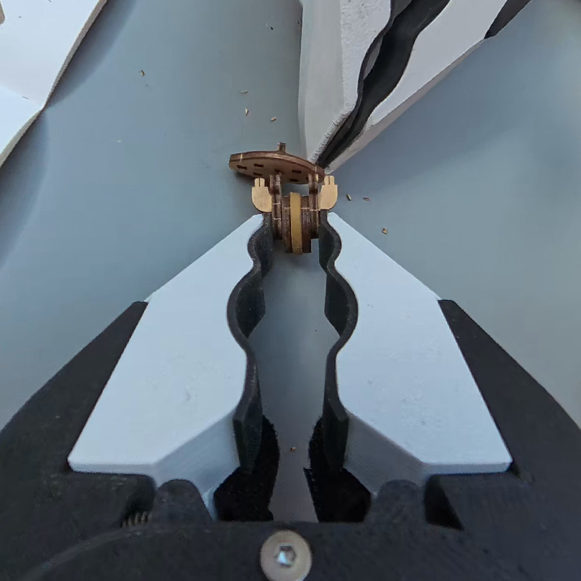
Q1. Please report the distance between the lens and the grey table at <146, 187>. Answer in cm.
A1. approx. 13.9 cm

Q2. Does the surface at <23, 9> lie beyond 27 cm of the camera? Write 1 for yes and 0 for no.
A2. 0

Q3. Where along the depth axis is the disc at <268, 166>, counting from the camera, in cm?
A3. approx. 13.9 cm

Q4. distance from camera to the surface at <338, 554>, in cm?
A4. approx. 5.3 cm

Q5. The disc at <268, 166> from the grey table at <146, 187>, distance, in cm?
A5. approx. 4.0 cm

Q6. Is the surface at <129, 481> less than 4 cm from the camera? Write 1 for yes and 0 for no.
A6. 0

